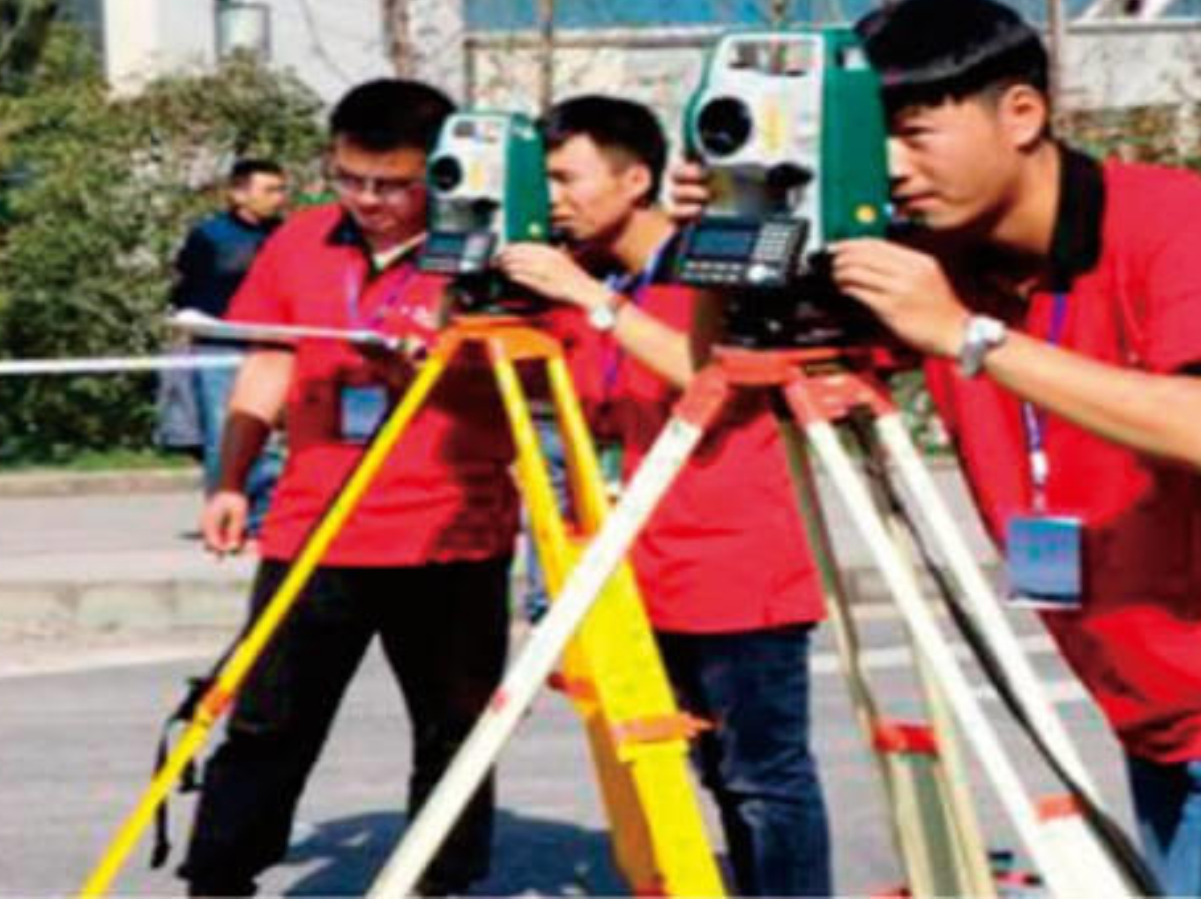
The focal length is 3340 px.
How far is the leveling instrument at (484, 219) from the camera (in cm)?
614.1
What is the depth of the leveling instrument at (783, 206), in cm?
388.9
